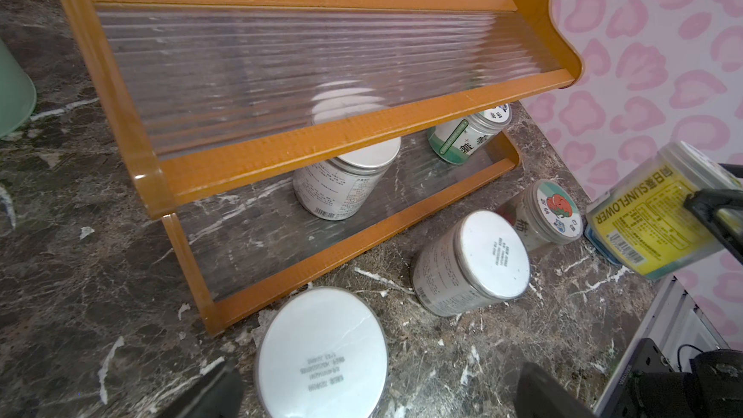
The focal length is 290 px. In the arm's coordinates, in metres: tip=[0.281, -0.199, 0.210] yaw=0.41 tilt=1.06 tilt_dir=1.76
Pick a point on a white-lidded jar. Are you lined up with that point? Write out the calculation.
White-lidded jar: at (321, 358)
Spot straight below the gripper: (316, 388)
Error right in the image: about 0.001 m
Error up in the image: about 0.015 m
Image right, in the arm's axes = (cos(yaw), sin(yaw)) = (cos(0.41), sin(0.41)) = (0.917, 0.399)
Image up, in the arm's axes = (-sin(yaw), cos(yaw)) = (-0.399, 0.917)
Move = error right * image right + error up * image up = 0.001 * (0.917, 0.399) + 0.015 * (-0.399, 0.917) = (-0.005, 0.014) m
New position = tip + move = (0.281, -0.199) + (-0.005, 0.014) = (0.276, -0.185) m
Distance to move = sqrt((-0.005)^2 + 0.014^2) = 0.015 m
Lined up (within 0.02 m)? 0.015 < 0.02, so yes
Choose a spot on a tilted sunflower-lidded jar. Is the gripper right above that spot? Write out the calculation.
Tilted sunflower-lidded jar: at (641, 224)
Spot straight below the gripper: (316, 388)
Error right in the image: about 0.246 m
Error up in the image: about 0.112 m
Image right, in the arm's axes = (cos(yaw), sin(yaw)) = (cos(0.41), sin(0.41)) = (0.917, 0.399)
Image up, in the arm's axes = (-sin(yaw), cos(yaw)) = (-0.399, 0.917)
Move = error right * image right + error up * image up = 0.246 * (0.917, 0.399) + 0.112 * (-0.399, 0.917) = (0.181, 0.201) m
New position = tip + move = (0.281, -0.199) + (0.181, 0.201) = (0.462, 0.002) m
Distance to move = sqrt(0.181^2 + 0.201^2) = 0.270 m
Lined up (within 0.02 m)? 0.270 >= 0.02, so no
